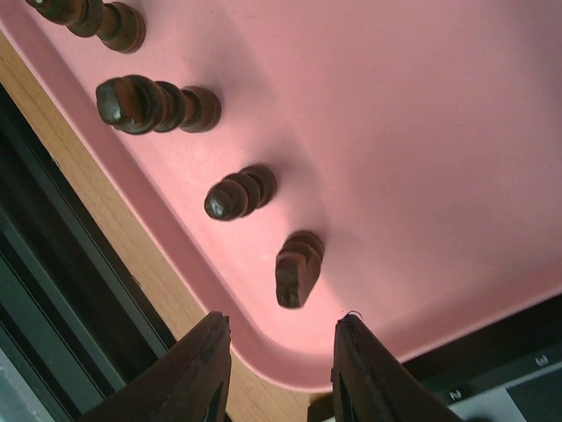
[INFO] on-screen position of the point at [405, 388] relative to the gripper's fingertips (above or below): Below.
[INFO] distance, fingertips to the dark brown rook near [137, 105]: 7 cm.
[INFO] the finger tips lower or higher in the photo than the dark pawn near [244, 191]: Lower.
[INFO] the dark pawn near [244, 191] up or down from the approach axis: Up.
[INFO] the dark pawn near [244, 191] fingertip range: 4 cm.
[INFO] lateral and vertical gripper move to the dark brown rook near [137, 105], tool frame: Left 4 cm and up 6 cm.
